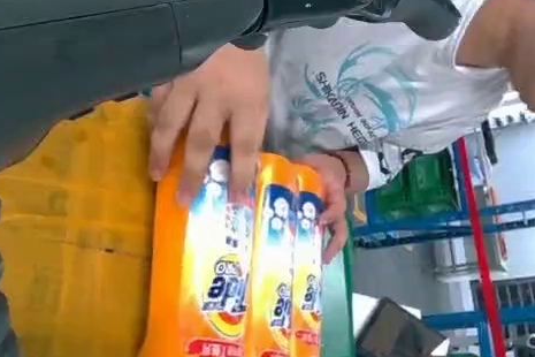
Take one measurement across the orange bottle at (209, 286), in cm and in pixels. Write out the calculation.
Real span ≈ 8.1 cm
Endpoints: (151, 283), (247, 289)
Apparent span = √((247 − 151)² + (289 − 283)²) = 96 px
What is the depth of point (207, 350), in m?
0.39
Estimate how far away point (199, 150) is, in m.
0.40
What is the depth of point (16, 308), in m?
0.30
